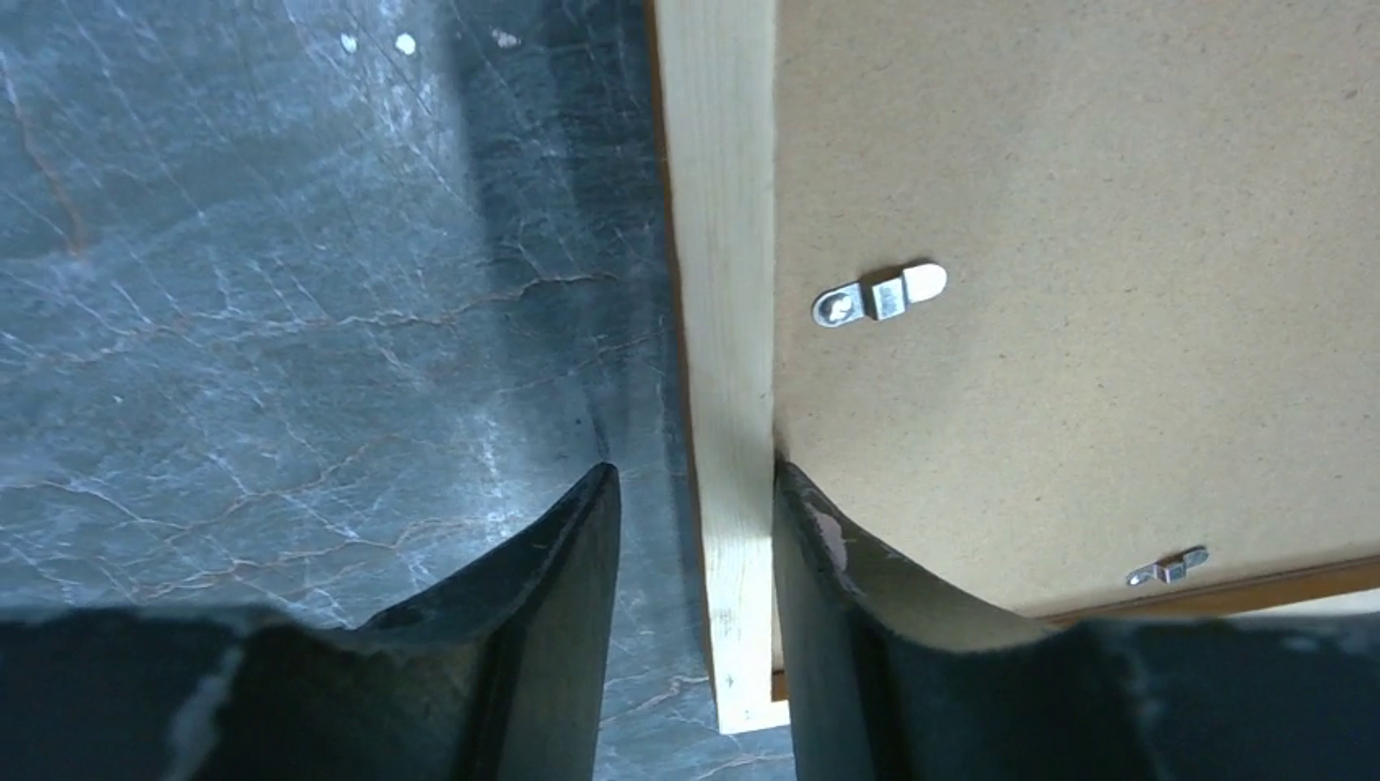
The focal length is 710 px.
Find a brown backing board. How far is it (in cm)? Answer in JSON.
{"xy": [1104, 414], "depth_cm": 15.8}
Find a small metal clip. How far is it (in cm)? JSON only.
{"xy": [1170, 568], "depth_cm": 20.3}
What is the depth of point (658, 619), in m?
0.193
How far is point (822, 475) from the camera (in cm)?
15.7
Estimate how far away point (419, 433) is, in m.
0.141
